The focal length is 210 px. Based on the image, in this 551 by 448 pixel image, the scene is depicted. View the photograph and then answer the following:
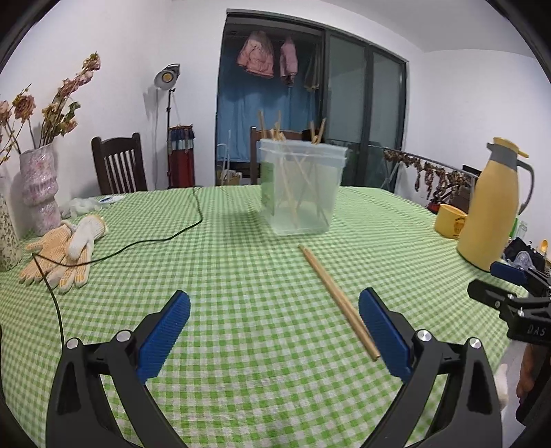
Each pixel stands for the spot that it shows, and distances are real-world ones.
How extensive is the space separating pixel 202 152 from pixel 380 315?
2.012m

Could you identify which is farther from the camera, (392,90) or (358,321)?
(392,90)

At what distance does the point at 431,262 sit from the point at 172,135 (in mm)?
1796

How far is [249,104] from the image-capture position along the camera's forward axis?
109.30 inches

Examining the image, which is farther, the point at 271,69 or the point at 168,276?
the point at 271,69

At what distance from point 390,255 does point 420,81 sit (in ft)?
10.462

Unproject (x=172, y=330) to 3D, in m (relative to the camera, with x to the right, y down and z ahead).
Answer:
(-0.050, 0.048, 0.088)

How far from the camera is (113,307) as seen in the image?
200 millimetres

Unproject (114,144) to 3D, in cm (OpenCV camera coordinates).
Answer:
(-67.6, -37.3, 65.6)

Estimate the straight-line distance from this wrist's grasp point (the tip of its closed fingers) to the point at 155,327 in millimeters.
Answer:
76

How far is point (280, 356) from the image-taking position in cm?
18.0

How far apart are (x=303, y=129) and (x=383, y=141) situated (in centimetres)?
130.6

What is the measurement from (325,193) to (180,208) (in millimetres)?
362

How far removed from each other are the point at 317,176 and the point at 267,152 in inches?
4.22

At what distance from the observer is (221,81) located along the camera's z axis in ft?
8.155

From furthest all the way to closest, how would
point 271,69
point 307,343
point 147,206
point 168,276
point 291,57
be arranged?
point 271,69 > point 291,57 > point 147,206 > point 168,276 > point 307,343

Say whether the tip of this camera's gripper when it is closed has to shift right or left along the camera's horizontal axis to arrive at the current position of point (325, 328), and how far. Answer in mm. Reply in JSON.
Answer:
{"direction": "right", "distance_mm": 58}

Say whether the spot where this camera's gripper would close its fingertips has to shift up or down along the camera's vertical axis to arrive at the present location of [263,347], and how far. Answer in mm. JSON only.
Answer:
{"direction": "down", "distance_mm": 80}

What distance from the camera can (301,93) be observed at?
2728 mm

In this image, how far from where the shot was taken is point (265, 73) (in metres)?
2.188

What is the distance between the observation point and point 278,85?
2.666 m

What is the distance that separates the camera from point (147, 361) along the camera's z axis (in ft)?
0.198

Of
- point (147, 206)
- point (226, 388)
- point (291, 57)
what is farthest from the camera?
point (291, 57)

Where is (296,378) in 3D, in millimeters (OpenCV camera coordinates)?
(21, 132, 158)

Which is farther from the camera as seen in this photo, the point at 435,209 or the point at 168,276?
the point at 435,209

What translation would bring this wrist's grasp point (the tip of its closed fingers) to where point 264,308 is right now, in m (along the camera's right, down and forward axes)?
(-0.011, 0.055, 0.109)

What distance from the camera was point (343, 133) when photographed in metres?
2.190
